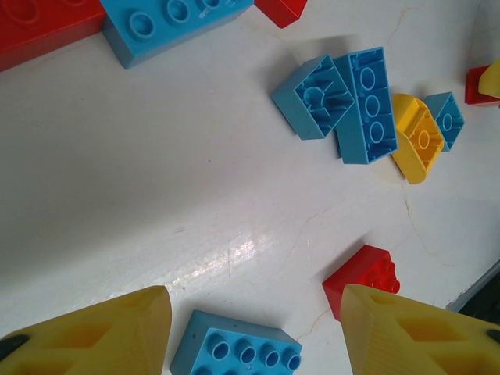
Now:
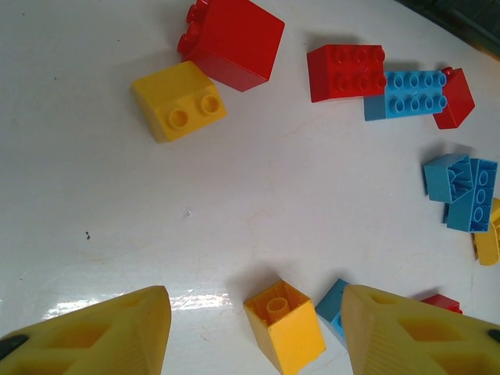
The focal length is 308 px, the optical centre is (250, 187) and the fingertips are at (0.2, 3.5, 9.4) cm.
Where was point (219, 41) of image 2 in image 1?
out of view
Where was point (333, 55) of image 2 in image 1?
out of view
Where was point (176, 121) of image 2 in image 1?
out of view
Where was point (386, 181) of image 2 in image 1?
[214, 145]
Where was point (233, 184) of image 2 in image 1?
out of view
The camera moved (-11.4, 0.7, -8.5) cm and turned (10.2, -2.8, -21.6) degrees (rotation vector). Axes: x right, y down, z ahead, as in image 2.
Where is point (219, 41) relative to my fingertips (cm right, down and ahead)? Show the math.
Match in image 1: out of view, so can't triangulate
Depth by eye ≈ 13.9 cm
Right of the camera = (x - centre x) · depth / focal length = (219 - 250) · 13.9 / 308 = -1.4 cm
Down from the camera = (y - centre y) · depth / focal length = (41 - 187) · 13.9 / 308 = -6.6 cm
From the fingertips = (right, down, depth) - fingertips = (-1.4, -6.6, 13.9) - (0.2, 3.5, 9.4) = (-1.6, -10.1, 4.5) cm
Would the fingertips close on that exact spot? no
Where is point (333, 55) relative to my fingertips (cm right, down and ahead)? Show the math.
Match in image 1: out of view, so can't triangulate
Depth by eye ≈ 18.1 cm
Right of the camera = (x - centre x) · depth / focal length = (333 - 250) · 18.1 / 308 = 4.9 cm
Down from the camera = (y - centre y) · depth / focal length = (55 - 187) · 18.1 / 308 = -7.8 cm
From the fingertips = (right, down, depth) - fingertips = (4.9, -7.8, 18.1) - (0.2, 3.5, 9.4) = (4.7, -11.3, 8.7) cm
Would the fingertips close on that exact spot? no
